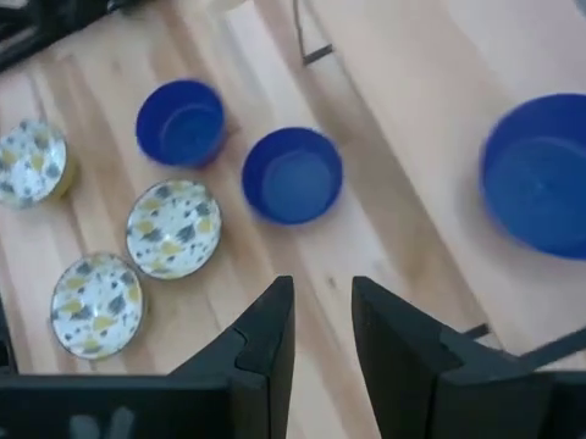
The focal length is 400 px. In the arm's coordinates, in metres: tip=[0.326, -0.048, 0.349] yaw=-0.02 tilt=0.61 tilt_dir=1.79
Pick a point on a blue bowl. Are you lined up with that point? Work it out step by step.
Blue bowl: at (292, 168)
Going straight down, the gripper lands at: (346, 309)
Offset right in the image: about -0.064 m
Offset up in the image: about 0.179 m
Image right, in the arm's axes = (cos(yaw), sin(yaw)) = (cos(-0.02), sin(-0.02)) = (1.000, -0.020)
Image up, in the arm's axes = (-sin(yaw), cos(yaw)) = (0.020, 1.000)
Move = offset right * image right + offset up * image up = -0.064 * (1.000, -0.020) + 0.179 * (0.020, 1.000) = (-0.060, 0.180) m
Target = tip + move = (0.326, -0.048) + (-0.060, 0.180) = (0.266, 0.132) m
Distance to move = sqrt((-0.060)^2 + 0.180^2) = 0.190 m
Lined up (within 0.02 m)? 0.190 >= 0.02, so no
